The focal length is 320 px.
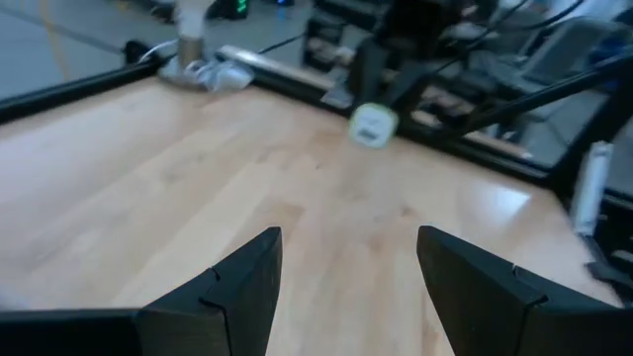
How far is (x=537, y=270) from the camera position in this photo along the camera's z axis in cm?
37.2

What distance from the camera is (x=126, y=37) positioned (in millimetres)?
2996

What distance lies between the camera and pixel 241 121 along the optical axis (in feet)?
1.621

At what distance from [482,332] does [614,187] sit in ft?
2.296

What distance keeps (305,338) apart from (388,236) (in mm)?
156

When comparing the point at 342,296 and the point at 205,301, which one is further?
the point at 342,296

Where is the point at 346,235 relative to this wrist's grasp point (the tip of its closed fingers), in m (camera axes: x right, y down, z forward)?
(0.019, 0.039, 0.235)

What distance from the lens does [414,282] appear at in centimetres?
31.5

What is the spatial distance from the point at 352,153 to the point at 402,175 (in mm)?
81

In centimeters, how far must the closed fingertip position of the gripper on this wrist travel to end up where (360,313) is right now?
18.9

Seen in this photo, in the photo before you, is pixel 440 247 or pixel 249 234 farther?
pixel 249 234

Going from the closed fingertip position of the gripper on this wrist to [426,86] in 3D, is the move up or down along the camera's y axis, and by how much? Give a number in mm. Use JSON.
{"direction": "up", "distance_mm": 106}

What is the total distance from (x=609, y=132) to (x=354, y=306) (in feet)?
1.639

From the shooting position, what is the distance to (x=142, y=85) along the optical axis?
51.2 centimetres

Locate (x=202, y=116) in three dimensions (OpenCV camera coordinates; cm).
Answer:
(-17.4, -9.7, 47.7)

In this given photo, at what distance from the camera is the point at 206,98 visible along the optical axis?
1.729ft

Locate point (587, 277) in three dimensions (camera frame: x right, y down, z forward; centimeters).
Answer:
(32.4, 11.6, 38.4)

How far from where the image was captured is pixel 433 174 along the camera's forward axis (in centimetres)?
50.3

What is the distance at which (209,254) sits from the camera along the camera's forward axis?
28.5 centimetres

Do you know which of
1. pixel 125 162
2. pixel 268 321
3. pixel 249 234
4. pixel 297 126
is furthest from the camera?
pixel 297 126

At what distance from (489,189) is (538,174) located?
13.0cm

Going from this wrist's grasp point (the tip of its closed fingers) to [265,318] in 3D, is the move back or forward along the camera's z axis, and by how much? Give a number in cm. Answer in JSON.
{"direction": "back", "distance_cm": 2.4}

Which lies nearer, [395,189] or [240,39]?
[395,189]

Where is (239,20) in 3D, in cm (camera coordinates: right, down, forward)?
(-104.0, -211.6, 418.4)

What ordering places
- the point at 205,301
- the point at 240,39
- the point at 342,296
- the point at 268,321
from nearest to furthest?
the point at 205,301 < the point at 268,321 < the point at 342,296 < the point at 240,39

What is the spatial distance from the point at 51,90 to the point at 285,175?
1.043ft

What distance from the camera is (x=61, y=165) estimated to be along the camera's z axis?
1.074 ft
